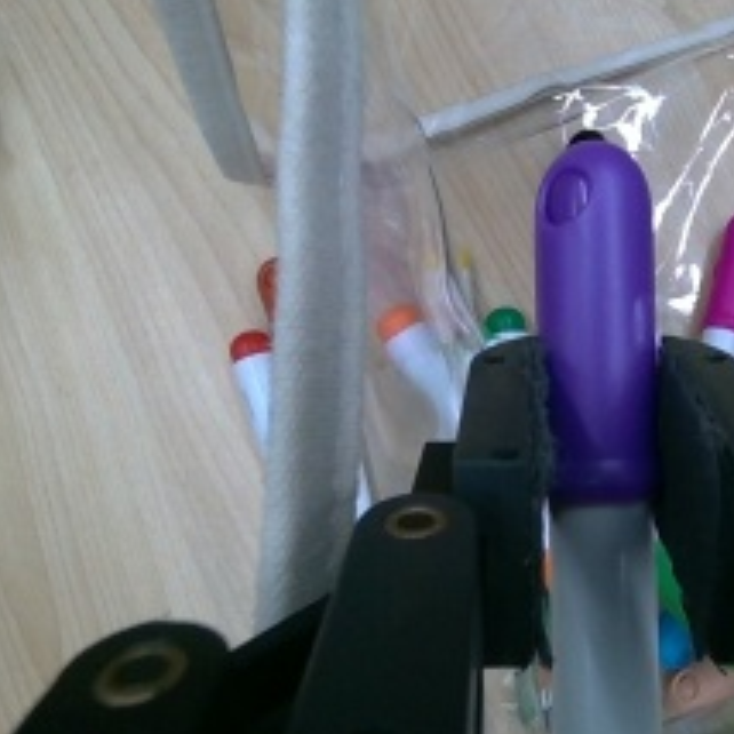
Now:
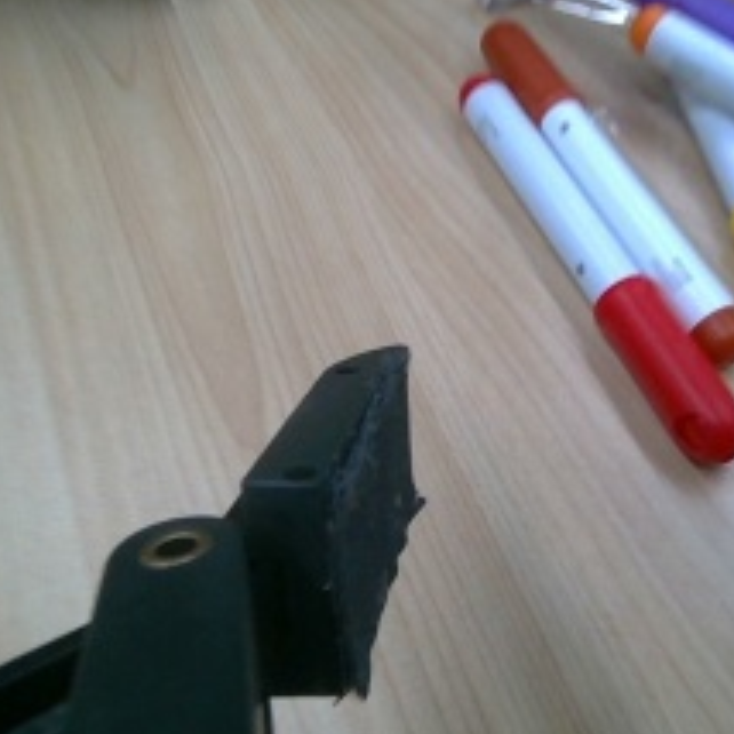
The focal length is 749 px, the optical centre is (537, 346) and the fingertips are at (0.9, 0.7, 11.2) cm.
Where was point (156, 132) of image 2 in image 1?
out of view
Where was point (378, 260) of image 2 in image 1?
[155, 515]
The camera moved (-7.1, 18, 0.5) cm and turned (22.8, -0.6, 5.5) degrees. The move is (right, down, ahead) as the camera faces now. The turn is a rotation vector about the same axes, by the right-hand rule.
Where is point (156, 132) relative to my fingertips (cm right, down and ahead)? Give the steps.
Same point in image 1: out of view, so can't triangulate
Estimated depth ≈ 22.3 cm
Right of the camera ≈ -11.5 cm
Down from the camera ≈ -6.5 cm
Offset = (right, down, depth) − fingertips = (-11.5, -6.5, 22.3) − (0.9, 0.7, 11.2) = (-12.4, -7.2, 11.1) cm
Between the fingers? no
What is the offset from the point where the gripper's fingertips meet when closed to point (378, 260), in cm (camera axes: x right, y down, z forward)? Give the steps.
Same point in image 1: (155, 515)
Lens distortion: small
With the camera's turn undone = (155, 515) rotated by (-22.8, 0.6, -5.5) degrees = (124, 925)
Parallax in y = 925 − 260 = 665 px
Pixels from centre = 925 − 346 = 579 px
Depth = (focal length × move down − pixels from centre × move ahead) / parallax = (749 × 18 − 579 × 0.5) / 665 = (13482 − 289.5) / 665 = 13192.5 / 665 = 19.8 cm
Right of the camera = (x − centre x) × depth / focal length = (378 − 537) × 19.8 / 749 = -4.2 cm
Down from the camera = (y − centre y) × depth / focal length = (260 − 346) × 19.8 / 749 = -2.3 cm
Offset = (right, down, depth) − fingertips = (-4.2, -2.3, 19.8) − (0.9, 0.7, 11.2) = (-5.1, -3.0, 8.6) cm
Between the fingers? no
